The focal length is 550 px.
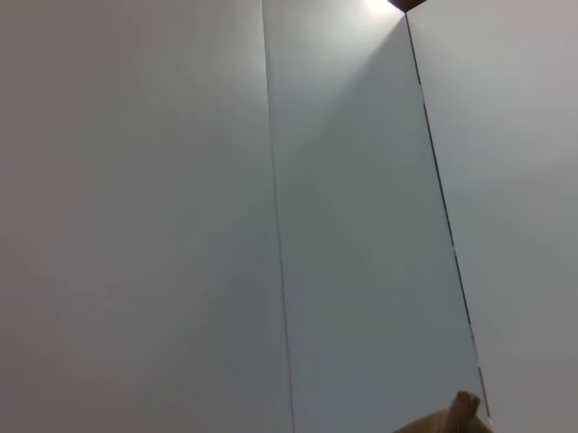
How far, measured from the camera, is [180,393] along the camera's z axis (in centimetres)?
50.1

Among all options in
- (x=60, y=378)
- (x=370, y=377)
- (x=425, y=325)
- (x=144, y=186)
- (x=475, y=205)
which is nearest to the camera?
(x=60, y=378)

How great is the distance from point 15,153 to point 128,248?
0.410 ft

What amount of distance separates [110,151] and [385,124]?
0.522m

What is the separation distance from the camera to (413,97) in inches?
40.37

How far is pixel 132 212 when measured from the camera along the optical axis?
1.739 feet

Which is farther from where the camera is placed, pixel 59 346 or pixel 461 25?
pixel 461 25

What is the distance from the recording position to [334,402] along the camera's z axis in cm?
63.1

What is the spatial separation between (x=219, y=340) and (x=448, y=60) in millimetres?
732

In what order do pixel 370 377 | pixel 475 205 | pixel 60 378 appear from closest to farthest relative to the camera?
pixel 60 378 → pixel 370 377 → pixel 475 205

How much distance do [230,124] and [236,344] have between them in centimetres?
26.6

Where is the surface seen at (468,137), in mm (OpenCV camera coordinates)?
(323, -143, 968)

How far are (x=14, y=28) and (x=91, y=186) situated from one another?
16.1cm

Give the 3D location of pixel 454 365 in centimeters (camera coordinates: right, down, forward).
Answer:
(25.4, 21.8, 82.1)

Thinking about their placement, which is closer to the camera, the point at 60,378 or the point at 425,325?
the point at 60,378

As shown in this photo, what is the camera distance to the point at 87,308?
46.8 cm

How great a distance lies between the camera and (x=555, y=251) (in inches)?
32.64

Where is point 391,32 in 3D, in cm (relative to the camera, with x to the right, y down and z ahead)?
(20.5, -35.6, 105.0)

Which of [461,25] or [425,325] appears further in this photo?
[461,25]

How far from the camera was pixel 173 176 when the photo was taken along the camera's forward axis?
1.905 feet

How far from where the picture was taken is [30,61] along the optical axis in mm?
509

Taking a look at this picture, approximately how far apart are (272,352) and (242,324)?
0.156 ft

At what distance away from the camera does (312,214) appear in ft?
2.351
